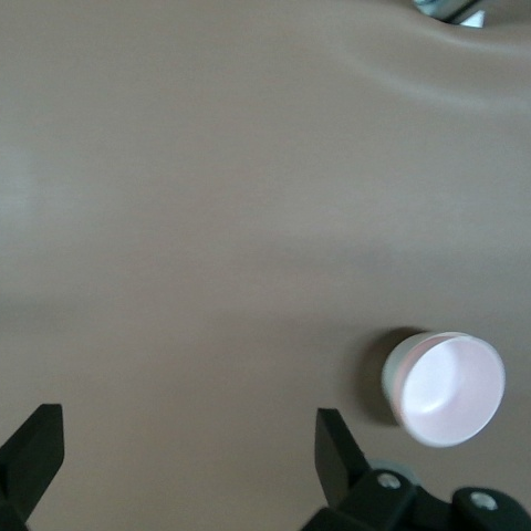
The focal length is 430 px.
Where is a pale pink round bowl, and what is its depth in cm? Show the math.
Position in the image: (444, 387)
Edge pixels: (383, 389), (505, 389)
Size in pixels = 505 - 383 = 122 px
Real size ≈ 13.3 cm
Depth = focal length · real size / size in pixels = 430 · 13.3 / 122 = 46.9 cm
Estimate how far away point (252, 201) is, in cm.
45.6
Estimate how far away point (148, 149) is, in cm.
44.2
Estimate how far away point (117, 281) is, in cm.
45.2
